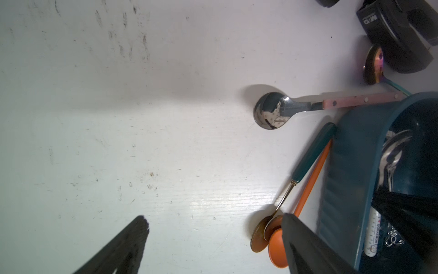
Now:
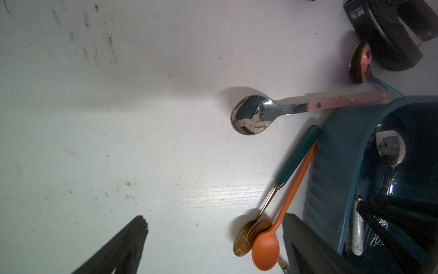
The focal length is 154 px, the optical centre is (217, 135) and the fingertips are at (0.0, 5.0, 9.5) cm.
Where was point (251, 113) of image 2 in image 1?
[272, 107]
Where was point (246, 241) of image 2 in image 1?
[262, 237]
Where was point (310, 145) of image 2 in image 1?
[326, 141]
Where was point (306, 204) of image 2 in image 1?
[322, 200]
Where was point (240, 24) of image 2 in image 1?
[262, 27]
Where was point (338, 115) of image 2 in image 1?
[353, 112]
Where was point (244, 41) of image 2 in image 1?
[265, 42]
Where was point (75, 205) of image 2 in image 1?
[100, 193]
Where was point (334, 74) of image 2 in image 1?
[348, 75]
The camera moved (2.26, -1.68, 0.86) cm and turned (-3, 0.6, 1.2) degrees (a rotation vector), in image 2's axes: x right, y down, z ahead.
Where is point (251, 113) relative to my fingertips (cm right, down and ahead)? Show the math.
Match in image 1: (272, 107)
Lens distortion: small
Corrected for the turn = (272, 107) rotated by (3, -0.6, -1.2) degrees = (270, 98)
Disparity in x = 270 - 251 = 19 px
Pixels from centre = 270 - 217 = 53 px
Depth = (focal length * move right - pixels from centre * move ahead) / disparity = (154 * 2.26 - 53 * 0.86) / 19 = (348.04 - 45.58) / 19 = 302.46 / 19 = 15.9 cm
Right of the camera ≈ 3.5 cm
Down from the camera ≈ -2.1 cm
Offset = (right, down, depth) - fingertips = (3.5, -2.1, 15.9) - (0.0, 5.0, 9.5) = (3.5, -7.1, 6.4) cm
Between the fingers? no
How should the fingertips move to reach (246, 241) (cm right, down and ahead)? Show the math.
Match in image 1: (262, 237)
Lens distortion: small
Corrected for the turn = (262, 237) rotated by (3, -0.6, -1.2) degrees = (261, 225)
Disparity in y = 225 - 241 = -16 px
Pixels from centre = 225 - 135 = 90 px
Depth = (focal length * move down - pixels from centre * move ahead) / disparity = (154 * (-1.68) - 90 * 0.86) / (-16) = (-258.72 - 77.4) / (-16) = -336.12 / (-16) = 21.0 cm
Right of the camera ≈ 4.0 cm
Down from the camera ≈ 13.7 cm
Offset = (right, down, depth) - fingertips = (4.0, 13.7, 21.0) - (0.0, 5.0, 9.5) = (4.0, 8.7, 11.5) cm
Between the fingers? no
